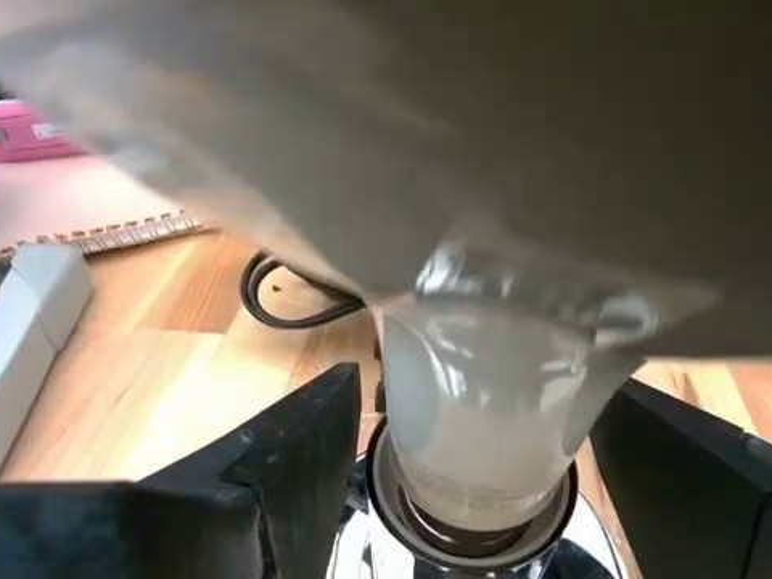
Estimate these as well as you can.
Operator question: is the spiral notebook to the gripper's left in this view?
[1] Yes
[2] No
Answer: 1
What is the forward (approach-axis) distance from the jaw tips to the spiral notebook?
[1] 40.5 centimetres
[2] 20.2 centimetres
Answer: 2
